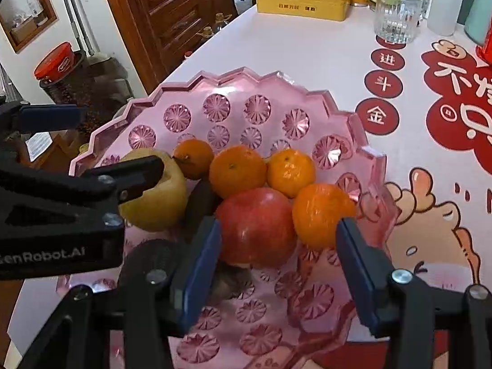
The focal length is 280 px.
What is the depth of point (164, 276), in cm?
7.5
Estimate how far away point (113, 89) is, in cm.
118.9
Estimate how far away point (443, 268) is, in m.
0.198
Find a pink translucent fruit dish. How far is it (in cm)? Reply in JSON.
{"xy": [290, 313], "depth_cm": 15.9}
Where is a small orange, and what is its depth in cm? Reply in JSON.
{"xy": [320, 206], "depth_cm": 16.7}
